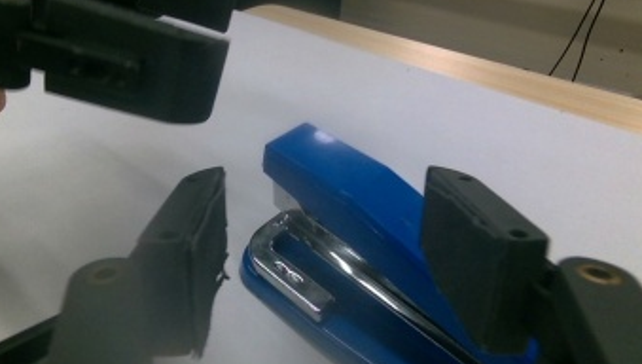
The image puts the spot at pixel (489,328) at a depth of 7.0 cm.
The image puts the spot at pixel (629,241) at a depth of 19.4 cm.
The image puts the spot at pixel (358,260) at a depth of 14.7 cm.
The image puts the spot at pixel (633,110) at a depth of 32.6 cm.
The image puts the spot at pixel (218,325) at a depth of 15.7 cm.
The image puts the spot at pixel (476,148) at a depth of 24.8 cm.
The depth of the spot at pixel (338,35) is 44.4 cm.
